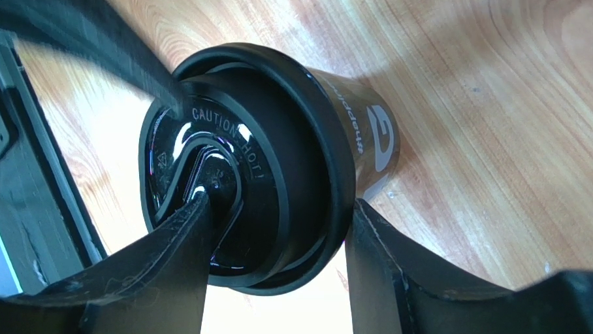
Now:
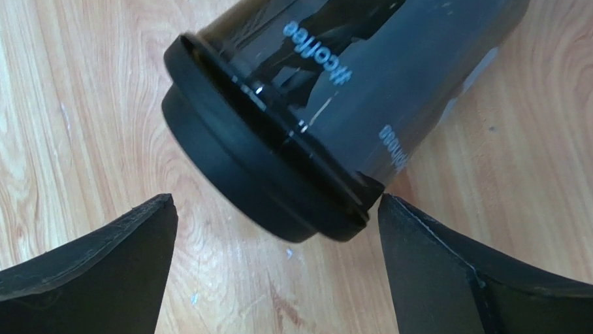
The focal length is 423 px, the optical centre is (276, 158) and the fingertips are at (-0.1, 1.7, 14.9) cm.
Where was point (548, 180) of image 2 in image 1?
[547, 121]
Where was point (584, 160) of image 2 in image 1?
[579, 90]
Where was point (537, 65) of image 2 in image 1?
[498, 18]
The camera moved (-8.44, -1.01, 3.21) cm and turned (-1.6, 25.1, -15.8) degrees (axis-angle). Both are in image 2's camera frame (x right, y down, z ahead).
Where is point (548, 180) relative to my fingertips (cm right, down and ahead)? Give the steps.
Same point in image 1: (547, 121)
Lens distortion: small
With the camera's turn undone = (547, 121) rotated by (1.6, -25.1, 15.8) degrees = (335, 156)
Parallax in x = 335 - 548 = -213 px
Pixels from centre = 335 - 276 = 59 px
Depth = (focal length * move right - pixels from centre * move ahead) / parallax = (423 * (-8.44) - 59 * 3.21) / (-213) = (-3570.12 - 189.39) / (-213) = -3759.51 / (-213) = 17.7 cm
Right of the camera = (x - centre x) * depth / focal length = (548 - 276) * 17.7 / 423 = 11.4 cm
Down from the camera = (y - centre y) * depth / focal length = (180 - 158) * 17.7 / 423 = 0.9 cm
From the fingertips = (right, down, depth) - fingertips = (11.4, 0.9, 17.7) - (-0.1, 1.7, 14.9) = (11.5, -0.8, 2.8) cm
Between the fingers? no
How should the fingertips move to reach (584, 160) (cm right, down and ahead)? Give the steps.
Same point in image 1: (579, 90)
Lens distortion: small
With the camera's turn undone = (579, 90) rotated by (1.6, -25.1, 15.8) degrees = (363, 138)
Parallax in x = 363 - 584 = -221 px
Pixels from centre = 363 - 276 = 87 px
Depth = (focal length * move right - pixels from centre * move ahead) / parallax = (423 * (-8.44) - 87 * 3.21) / (-221) = (-3570.12 - 279.27) / (-221) = -3849.39 / (-221) = 17.4 cm
Right of the camera = (x - centre x) * depth / focal length = (584 - 276) * 17.4 / 423 = 12.7 cm
Down from the camera = (y - centre y) * depth / focal length = (160 - 158) * 17.4 / 423 = 0.1 cm
From the fingertips = (right, down, depth) - fingertips = (12.7, 0.1, 17.4) - (-0.1, 1.7, 14.9) = (12.8, -1.6, 2.5) cm
Between the fingers? no
